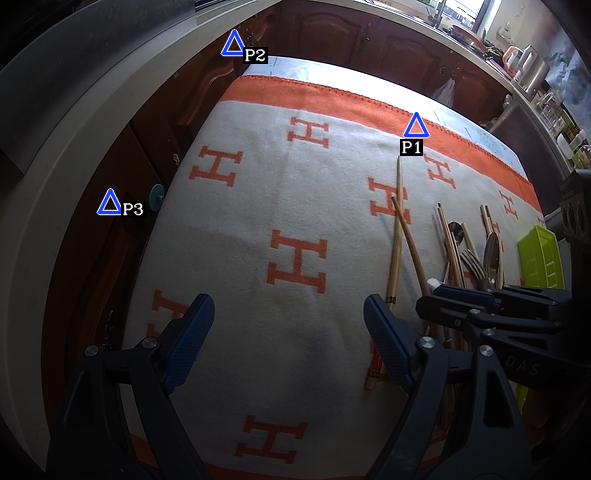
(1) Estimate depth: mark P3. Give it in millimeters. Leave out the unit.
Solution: 173
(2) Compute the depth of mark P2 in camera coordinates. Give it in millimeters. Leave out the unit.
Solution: 324
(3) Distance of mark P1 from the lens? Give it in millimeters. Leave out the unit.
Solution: 273
